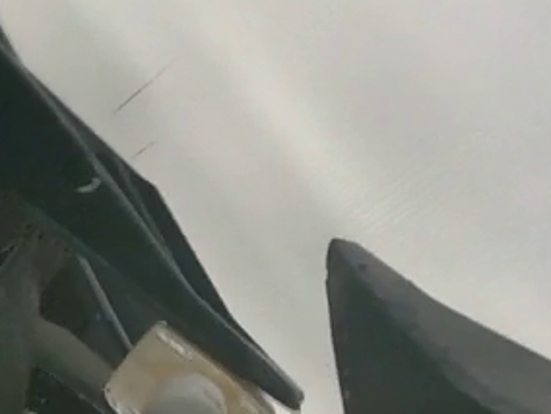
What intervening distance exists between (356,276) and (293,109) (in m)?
0.381

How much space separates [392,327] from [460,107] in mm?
382

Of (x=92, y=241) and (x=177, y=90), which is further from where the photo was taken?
(x=177, y=90)

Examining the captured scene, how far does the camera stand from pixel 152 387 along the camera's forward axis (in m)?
0.167

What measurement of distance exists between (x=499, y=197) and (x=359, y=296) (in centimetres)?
34.4

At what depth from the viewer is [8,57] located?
0.459 feet

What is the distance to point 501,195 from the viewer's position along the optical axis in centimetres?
44.9

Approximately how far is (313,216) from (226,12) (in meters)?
0.165

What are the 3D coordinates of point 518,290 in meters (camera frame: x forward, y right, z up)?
(0.435, 0.132, -0.045)

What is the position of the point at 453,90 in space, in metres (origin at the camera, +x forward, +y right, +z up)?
(0.471, 0.106, 0.071)

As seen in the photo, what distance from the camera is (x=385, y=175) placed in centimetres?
47.3

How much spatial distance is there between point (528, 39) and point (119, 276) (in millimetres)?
368

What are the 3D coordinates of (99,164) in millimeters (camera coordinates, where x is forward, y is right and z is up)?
(162, -38, 9)

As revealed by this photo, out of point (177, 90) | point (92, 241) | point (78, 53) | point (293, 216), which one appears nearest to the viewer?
point (92, 241)

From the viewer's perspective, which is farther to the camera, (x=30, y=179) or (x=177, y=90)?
(x=177, y=90)

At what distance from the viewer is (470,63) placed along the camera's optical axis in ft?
1.545

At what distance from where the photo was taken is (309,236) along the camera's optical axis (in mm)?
479

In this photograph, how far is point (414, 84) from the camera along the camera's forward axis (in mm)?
479

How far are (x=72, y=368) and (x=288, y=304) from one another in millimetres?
309

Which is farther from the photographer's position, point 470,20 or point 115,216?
point 470,20

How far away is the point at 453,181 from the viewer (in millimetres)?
459

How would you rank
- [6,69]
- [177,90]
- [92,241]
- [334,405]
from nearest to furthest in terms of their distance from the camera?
[6,69] → [92,241] → [334,405] → [177,90]

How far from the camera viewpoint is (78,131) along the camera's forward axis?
0.161m
